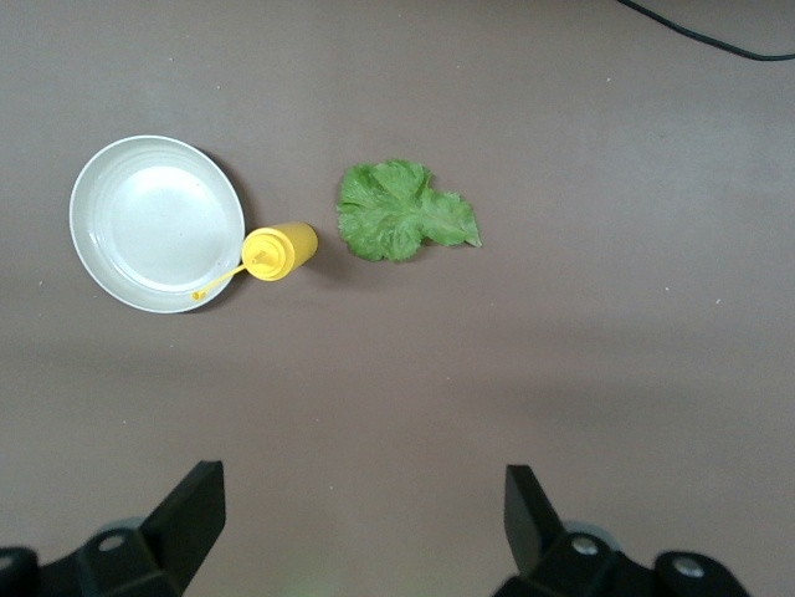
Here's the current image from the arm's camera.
Input: Which is nearest the camera out of the yellow squeeze bottle and the beige plate?
(A) the yellow squeeze bottle
(B) the beige plate
Output: A
Input: depth of the green lettuce leaf
(A) 0.542 metres
(B) 1.023 metres
Output: A
Input: Quick check: width of the green lettuce leaf?
(A) 0.294 metres
(B) 0.101 metres
(C) 0.145 metres
(D) 0.206 metres
Output: C
